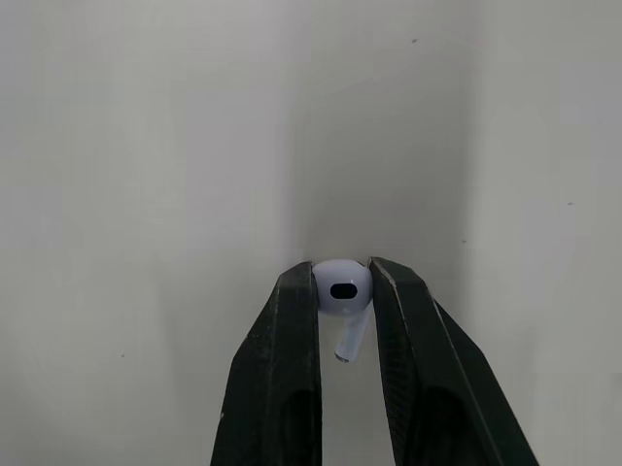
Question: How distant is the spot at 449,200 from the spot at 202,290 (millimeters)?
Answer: Estimated: 72 mm.

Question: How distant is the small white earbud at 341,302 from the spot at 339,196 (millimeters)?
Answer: Estimated: 27 mm.

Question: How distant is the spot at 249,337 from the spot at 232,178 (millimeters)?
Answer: Estimated: 42 mm.

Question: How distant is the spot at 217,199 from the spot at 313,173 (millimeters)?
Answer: Estimated: 26 mm.

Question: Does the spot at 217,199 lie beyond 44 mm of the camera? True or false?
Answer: true

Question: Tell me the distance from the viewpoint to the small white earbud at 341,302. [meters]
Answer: About 0.094 m.

